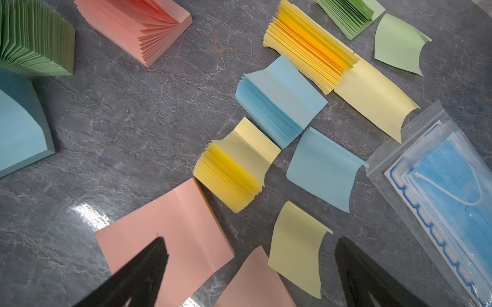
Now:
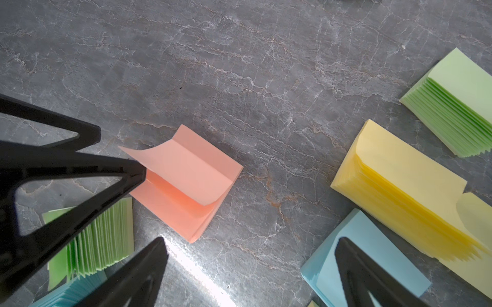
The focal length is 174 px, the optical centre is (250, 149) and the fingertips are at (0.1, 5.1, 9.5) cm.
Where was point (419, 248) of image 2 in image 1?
[318, 84]
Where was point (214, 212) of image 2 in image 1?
[162, 50]
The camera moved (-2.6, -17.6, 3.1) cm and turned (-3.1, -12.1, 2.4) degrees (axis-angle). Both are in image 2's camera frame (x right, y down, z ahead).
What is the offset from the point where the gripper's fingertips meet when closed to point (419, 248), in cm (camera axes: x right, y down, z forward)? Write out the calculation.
Same point in image 1: (318, 84)
Lens distortion: small
Corrected for the turn = (318, 84) rotated by (3.1, 12.1, -2.4) degrees = (364, 61)
Disparity in y = 61 - 248 = -187 px
Pixels from centre = 61 - 149 = -88 px
Depth = (focal length * move down - pixels from centre * move ahead) / disparity = (174 * (-17.6) - (-88) * 3.1) / (-187) = (-3062.4 - (-272.8)) / (-187) = -2789.6 / (-187) = 14.9 cm
Right of the camera: about 14.5 cm
Down from the camera: about 8.0 cm
From the fingertips = (right, down, depth) - fingertips = (14.5, 8.0, 14.9) - (0.1, 5.1, 9.5) = (14.4, 2.9, 5.4) cm
Would closing now pinch that exact spot? no
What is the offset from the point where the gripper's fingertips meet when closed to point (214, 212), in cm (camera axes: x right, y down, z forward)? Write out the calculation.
Same point in image 1: (162, 50)
Lens distortion: small
Corrected for the turn = (162, 50) rotated by (3.1, 12.1, -2.4) degrees = (198, 49)
Disparity in y = 49 - 212 = -163 px
Pixels from centre = 49 - 149 = -100 px
Depth = (focal length * move down - pixels from centre * move ahead) / disparity = (174 * (-17.6) - (-100) * 3.1) / (-163) = (-3062.4 - (-310)) / (-163) = -2752.4 / (-163) = 16.9 cm
Right of the camera: about -3.5 cm
Down from the camera: about 5.8 cm
From the fingertips = (right, down, depth) - fingertips = (-3.5, 5.8, 16.9) - (0.1, 5.1, 9.5) = (-3.6, 0.7, 7.4) cm
Would closing now pinch that exact spot? no
